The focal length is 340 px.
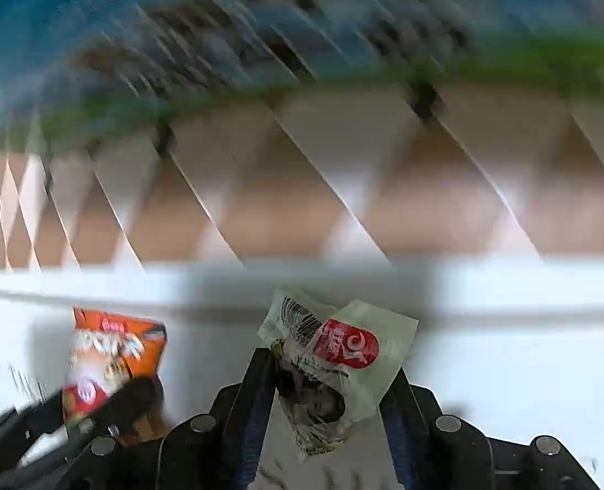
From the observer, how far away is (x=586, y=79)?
0.285 feet

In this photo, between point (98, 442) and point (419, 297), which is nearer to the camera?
point (98, 442)

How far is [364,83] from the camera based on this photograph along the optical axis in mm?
127

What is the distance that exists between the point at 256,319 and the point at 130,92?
10.7 cm

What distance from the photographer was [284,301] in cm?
11.6

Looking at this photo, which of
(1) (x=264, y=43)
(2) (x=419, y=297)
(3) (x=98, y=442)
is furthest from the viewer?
(2) (x=419, y=297)

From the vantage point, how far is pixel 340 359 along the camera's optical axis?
95mm

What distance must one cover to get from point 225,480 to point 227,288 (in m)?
0.086

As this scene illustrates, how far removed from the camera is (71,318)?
17.2 centimetres

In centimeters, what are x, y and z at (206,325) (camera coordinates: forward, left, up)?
(14.1, 4.2, -3.4)

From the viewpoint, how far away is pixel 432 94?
121 mm

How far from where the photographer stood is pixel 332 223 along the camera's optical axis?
5.09 inches

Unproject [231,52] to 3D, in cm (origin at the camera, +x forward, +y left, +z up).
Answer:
(9.7, 2.4, 6.3)

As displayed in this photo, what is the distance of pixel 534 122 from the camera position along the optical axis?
0.108 metres

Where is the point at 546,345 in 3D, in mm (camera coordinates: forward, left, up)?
(100, -91, -36)

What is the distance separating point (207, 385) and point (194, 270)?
5.2 cm

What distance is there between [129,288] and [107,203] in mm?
47

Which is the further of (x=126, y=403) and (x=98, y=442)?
(x=126, y=403)

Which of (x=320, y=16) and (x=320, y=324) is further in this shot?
(x=320, y=324)

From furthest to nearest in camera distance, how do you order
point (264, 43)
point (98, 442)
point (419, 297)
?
point (419, 297)
point (264, 43)
point (98, 442)

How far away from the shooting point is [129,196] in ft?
0.505

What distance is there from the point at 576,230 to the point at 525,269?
0.032m

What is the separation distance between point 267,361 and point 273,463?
0.206ft
